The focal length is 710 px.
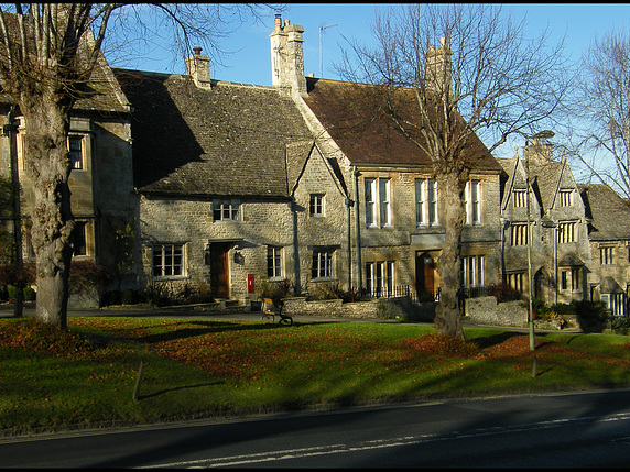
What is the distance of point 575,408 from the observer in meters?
13.3

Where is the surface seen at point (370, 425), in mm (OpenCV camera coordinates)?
(1095, 3728, 13969)

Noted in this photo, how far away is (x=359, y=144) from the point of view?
39.3m

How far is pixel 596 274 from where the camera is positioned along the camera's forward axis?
4870cm

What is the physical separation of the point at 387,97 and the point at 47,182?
435 inches

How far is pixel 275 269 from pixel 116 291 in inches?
332

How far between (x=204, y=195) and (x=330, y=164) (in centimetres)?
833

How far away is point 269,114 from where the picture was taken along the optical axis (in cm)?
3926

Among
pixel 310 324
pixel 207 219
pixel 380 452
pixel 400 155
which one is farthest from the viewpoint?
pixel 400 155

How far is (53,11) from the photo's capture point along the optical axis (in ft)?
57.2

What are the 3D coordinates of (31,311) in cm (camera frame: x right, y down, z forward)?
(-1029, 276, 2594)

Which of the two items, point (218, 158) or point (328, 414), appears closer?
point (328, 414)

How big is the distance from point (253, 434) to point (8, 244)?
19492 mm

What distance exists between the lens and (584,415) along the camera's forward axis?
12.1 m

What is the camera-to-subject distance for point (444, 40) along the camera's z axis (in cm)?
2275

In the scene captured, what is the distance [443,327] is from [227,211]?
14934mm

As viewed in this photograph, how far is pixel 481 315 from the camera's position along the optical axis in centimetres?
3777

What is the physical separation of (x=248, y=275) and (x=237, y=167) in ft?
17.7

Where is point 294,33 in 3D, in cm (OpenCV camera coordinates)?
(-115, -1143, 4012)

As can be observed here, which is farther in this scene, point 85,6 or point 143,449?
point 85,6

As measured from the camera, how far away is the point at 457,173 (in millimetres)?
22573

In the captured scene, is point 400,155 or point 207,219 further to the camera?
point 400,155

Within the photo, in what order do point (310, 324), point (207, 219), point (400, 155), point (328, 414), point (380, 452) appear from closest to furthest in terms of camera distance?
point (380, 452)
point (328, 414)
point (310, 324)
point (207, 219)
point (400, 155)
